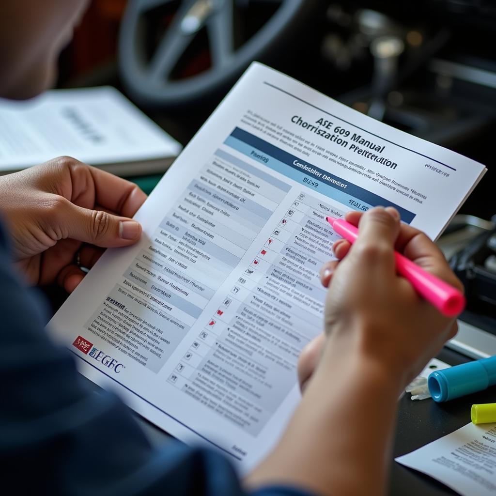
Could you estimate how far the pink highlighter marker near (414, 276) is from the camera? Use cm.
61.4 cm
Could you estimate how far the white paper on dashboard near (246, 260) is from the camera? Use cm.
72.4 cm
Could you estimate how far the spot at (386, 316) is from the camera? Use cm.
59.3 cm
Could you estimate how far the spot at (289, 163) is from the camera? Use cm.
74.9 cm
